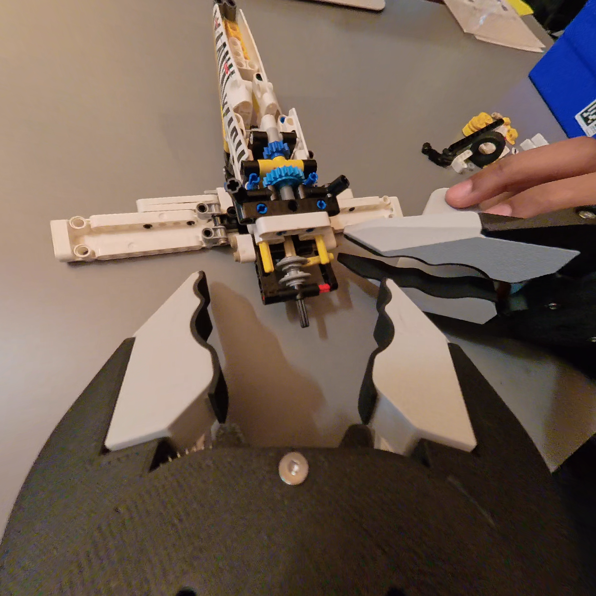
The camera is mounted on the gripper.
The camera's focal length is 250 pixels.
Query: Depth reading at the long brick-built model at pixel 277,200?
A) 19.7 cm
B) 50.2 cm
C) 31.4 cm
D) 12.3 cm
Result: D
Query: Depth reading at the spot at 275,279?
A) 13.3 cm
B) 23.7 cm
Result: A
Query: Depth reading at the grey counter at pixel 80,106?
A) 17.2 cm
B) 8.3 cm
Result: A
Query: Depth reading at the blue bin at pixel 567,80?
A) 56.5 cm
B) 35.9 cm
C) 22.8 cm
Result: B
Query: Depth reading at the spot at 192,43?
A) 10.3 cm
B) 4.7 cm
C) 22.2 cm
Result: C
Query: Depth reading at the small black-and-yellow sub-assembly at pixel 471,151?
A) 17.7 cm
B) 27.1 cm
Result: B
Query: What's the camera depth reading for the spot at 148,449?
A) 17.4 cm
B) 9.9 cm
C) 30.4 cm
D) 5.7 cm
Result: D
